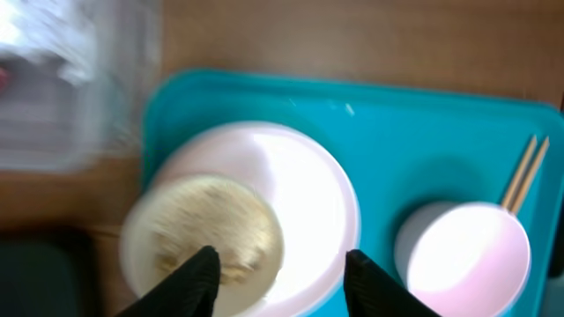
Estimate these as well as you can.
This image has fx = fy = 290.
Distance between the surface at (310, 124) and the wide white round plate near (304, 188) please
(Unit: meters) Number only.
0.058
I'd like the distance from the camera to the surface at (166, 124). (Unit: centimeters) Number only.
24.2
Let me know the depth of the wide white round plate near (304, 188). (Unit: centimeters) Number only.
25.8
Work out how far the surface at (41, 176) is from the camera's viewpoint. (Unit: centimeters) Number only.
23.6
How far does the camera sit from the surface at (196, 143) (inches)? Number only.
9.7
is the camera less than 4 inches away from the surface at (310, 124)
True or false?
False.
